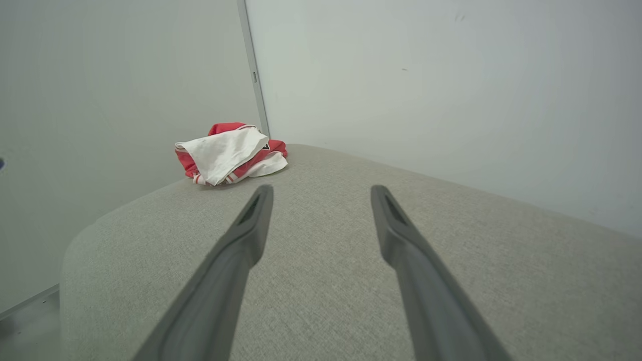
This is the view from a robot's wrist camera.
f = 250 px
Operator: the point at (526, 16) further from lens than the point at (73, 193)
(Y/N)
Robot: N
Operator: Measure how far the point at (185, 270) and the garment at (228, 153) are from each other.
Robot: about 21.0 cm
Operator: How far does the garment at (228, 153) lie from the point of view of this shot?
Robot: about 41.8 cm
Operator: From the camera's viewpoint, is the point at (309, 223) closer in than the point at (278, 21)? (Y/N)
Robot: Y
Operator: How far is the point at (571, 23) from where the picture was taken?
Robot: about 33.0 cm
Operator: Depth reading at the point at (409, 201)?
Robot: about 34.0 cm
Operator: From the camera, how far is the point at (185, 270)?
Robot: about 26.7 cm
